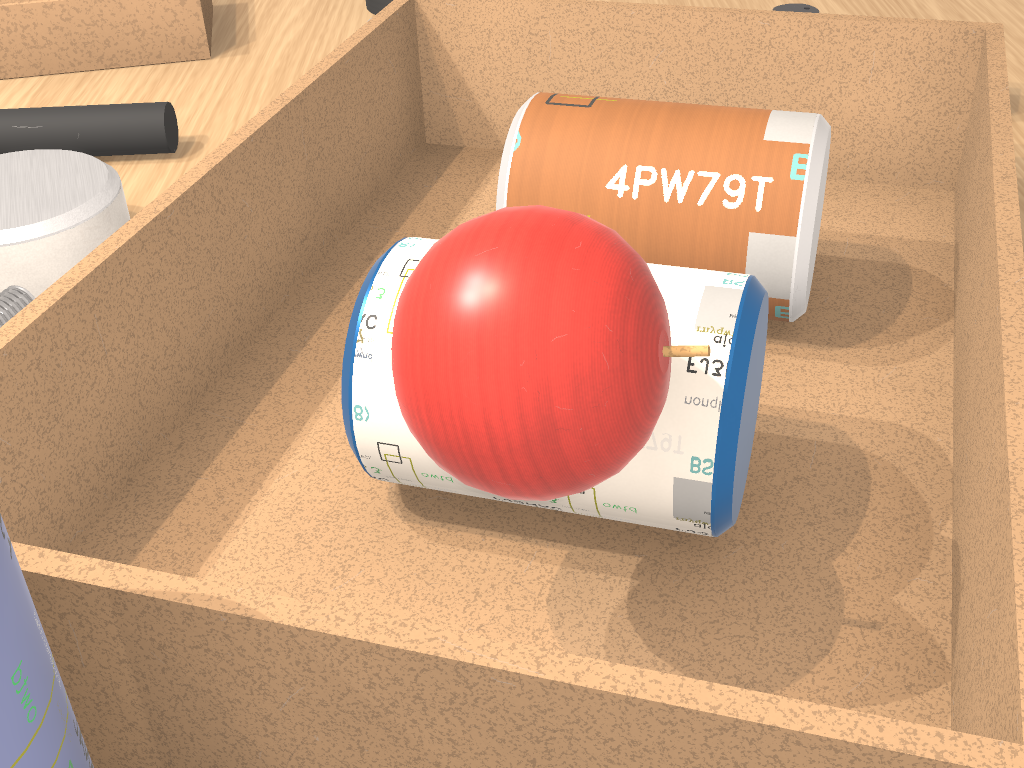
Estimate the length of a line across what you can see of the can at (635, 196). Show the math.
Physical size ≈ 11.1 cm
Edges: (498, 179), (820, 219)
Apparent size = √((820 − 498)² + (219 − 179)²) = 324 px
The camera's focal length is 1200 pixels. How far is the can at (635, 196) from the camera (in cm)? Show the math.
Depth = focal length × physical size ÷ apparent size = 1200 × 11.1 ÷ 324 = 41.1 cm
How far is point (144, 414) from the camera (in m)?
0.38
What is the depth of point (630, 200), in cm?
40.9
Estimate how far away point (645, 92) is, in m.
0.54
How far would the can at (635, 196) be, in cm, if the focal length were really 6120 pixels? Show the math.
Depth = focal length × physical size ÷ apparent size = 6120 × 11.1 ÷ 324 = 209.7 cm
